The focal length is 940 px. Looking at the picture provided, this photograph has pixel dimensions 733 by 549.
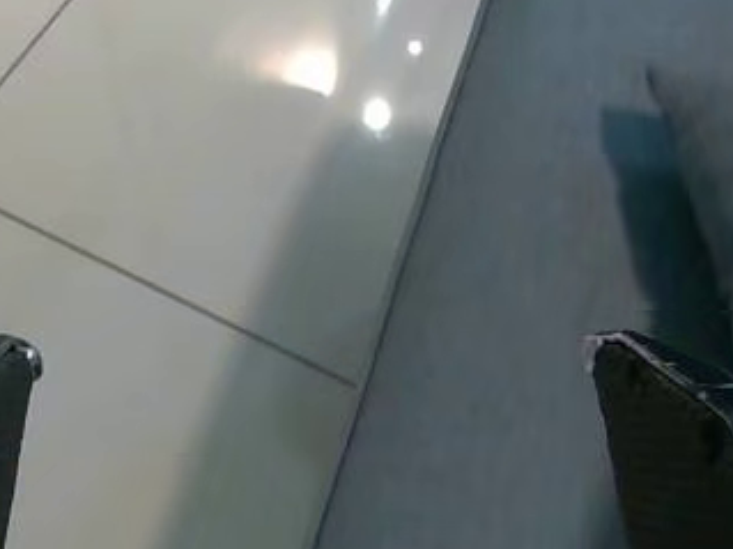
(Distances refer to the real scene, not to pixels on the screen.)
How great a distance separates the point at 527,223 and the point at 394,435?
12.4 centimetres

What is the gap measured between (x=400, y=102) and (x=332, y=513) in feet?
2.066

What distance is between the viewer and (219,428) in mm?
810

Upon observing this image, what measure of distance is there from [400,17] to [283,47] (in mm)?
134

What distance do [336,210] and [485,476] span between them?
535mm

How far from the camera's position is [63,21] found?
989mm

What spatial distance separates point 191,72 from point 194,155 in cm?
10.5

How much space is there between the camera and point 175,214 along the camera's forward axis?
0.892 meters

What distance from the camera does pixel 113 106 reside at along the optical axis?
3.093 feet

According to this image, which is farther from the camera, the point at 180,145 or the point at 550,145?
the point at 180,145

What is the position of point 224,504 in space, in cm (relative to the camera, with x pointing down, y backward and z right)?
(19.4, -78.6, -12.2)

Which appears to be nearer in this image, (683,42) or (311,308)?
(683,42)

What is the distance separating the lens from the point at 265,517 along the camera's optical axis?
78.6 cm

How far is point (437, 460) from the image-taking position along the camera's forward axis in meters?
0.407

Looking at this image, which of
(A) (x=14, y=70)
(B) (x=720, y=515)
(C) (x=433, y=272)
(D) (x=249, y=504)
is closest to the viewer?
(B) (x=720, y=515)

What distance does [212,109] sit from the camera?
0.952m

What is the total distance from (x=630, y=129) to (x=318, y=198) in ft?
1.515

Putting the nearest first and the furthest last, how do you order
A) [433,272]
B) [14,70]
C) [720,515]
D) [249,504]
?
[720,515] → [433,272] → [249,504] → [14,70]

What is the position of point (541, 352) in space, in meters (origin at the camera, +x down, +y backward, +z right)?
(0.034, -0.432, 0.076)

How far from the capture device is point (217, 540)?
0.772 meters

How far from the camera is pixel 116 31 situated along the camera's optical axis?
3.241 ft

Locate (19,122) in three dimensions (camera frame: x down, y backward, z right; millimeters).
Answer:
(-156, -923, -355)

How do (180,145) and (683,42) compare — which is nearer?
(683,42)
